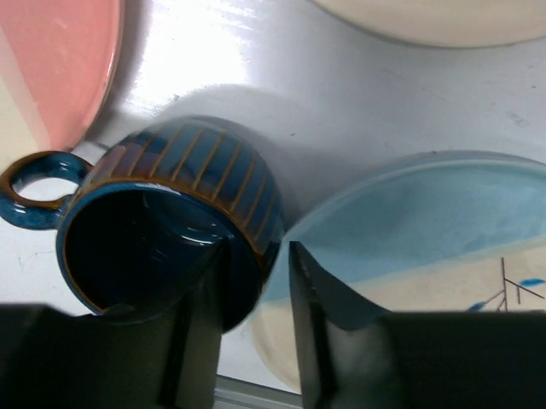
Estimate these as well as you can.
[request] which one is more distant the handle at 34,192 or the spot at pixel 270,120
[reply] The handle at 34,192
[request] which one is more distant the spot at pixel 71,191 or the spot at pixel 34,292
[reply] The spot at pixel 34,292
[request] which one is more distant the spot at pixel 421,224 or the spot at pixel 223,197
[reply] The spot at pixel 421,224
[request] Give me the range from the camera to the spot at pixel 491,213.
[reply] 6.2 inches
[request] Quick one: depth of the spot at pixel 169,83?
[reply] 5.6 inches
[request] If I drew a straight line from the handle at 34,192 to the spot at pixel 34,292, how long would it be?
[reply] 3.5 inches
